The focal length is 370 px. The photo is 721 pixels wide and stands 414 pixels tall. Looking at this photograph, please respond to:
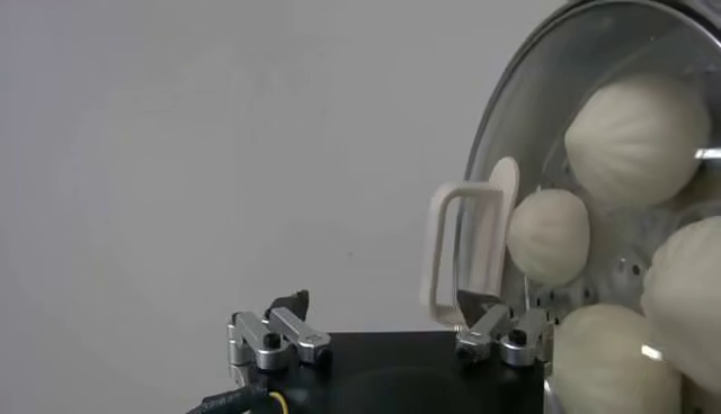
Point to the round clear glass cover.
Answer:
(528, 102)

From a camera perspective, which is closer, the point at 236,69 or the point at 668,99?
the point at 668,99

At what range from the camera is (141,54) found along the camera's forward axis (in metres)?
0.49

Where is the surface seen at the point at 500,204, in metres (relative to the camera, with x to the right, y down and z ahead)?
(0.117, -0.005, 0.316)

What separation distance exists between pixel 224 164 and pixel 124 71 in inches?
7.13

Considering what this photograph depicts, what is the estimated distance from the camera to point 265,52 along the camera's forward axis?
0.49m

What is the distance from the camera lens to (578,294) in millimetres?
288

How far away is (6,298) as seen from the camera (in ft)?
1.74

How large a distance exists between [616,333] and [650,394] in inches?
1.25

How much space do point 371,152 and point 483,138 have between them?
0.20m

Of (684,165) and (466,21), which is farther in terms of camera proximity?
(466,21)

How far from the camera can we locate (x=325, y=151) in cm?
50.0

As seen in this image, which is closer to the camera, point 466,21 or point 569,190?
point 569,190

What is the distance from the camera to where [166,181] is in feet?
1.67

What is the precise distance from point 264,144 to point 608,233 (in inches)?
15.94

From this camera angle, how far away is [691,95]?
0.20 metres

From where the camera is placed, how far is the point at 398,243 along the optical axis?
1.697ft

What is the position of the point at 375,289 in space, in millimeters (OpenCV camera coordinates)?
(16, 112, 525)
